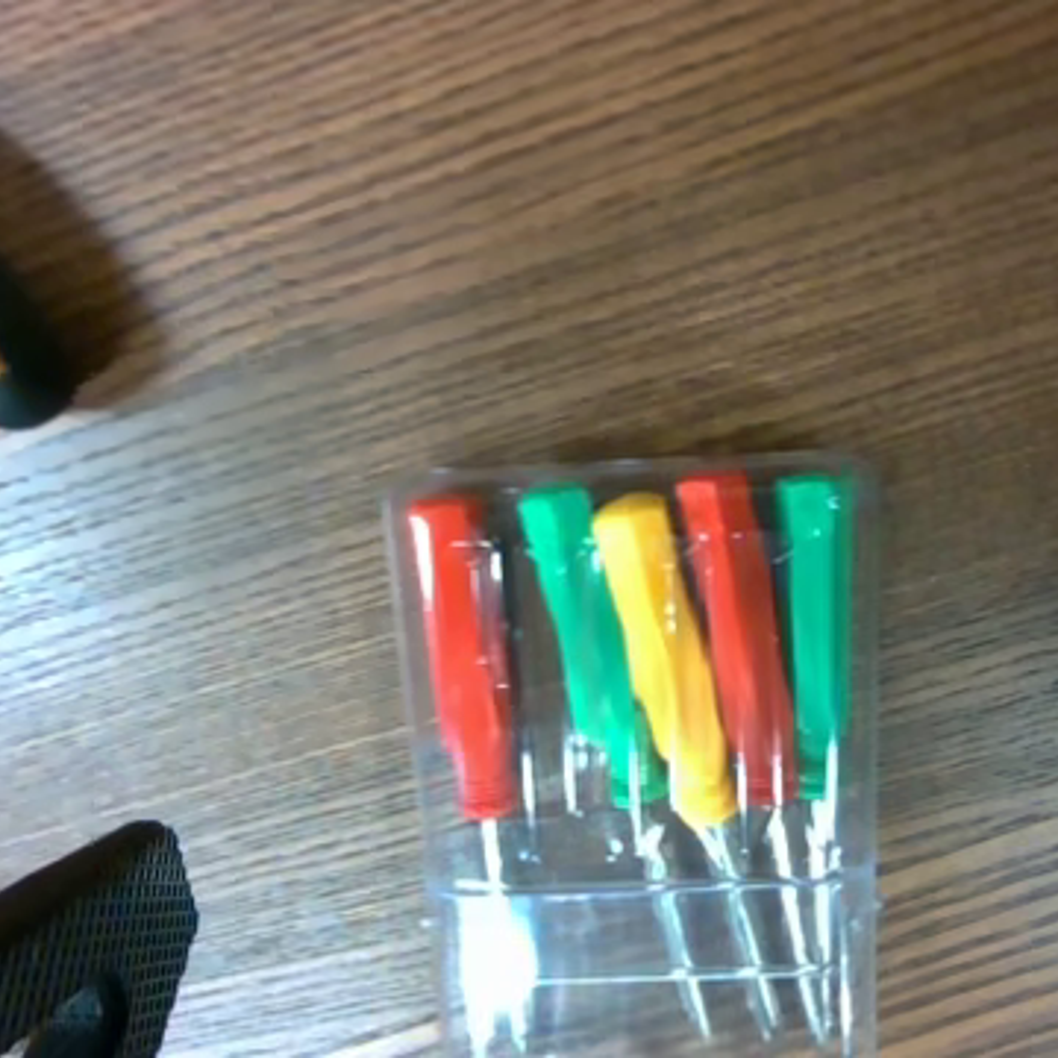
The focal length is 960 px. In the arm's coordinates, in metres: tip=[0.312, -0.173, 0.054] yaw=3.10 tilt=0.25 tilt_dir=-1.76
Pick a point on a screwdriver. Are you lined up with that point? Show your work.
Screwdriver: at (674, 686)
Where the gripper would land: (636, 672)
Gap right in the image ~ 0.006 m
Gap up in the image ~ -0.002 m
Image right, in the arm's axes = (cos(yaw), sin(yaw)) = (cos(3.10), sin(3.10)) = (-0.999, 0.042)
Image up, in the arm's axes = (-sin(yaw), cos(yaw)) = (-0.042, -0.999)
Move = gap right * image right + gap up * image up = 0.006 * (-0.999, 0.042) + (-0.002) * (-0.042, -0.999) = (-0.006, 0.002) m
New position = tip + move = (0.312, -0.173) + (-0.006, 0.002) = (0.306, -0.171) m
Distance to move = sqrt((-0.006)**2 + 0.002**2) = 0.006 m
Lined up (within 0.02 m)? 0.006 < 0.02, so yes
